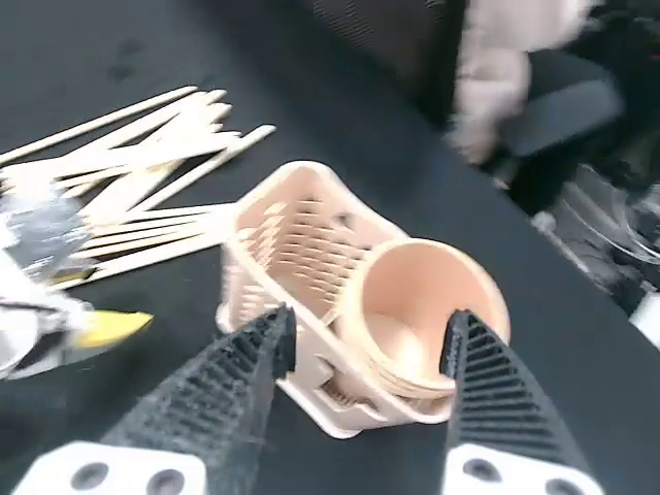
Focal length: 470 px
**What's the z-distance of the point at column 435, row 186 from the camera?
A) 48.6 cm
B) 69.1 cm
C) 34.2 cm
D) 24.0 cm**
A

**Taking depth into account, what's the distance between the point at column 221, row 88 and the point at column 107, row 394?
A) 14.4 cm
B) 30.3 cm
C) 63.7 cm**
B

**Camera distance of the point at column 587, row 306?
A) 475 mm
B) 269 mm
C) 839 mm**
A

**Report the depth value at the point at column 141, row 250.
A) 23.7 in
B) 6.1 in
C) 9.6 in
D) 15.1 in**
D

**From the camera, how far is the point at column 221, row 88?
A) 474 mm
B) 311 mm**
A

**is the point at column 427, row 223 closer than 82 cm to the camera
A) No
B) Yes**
B

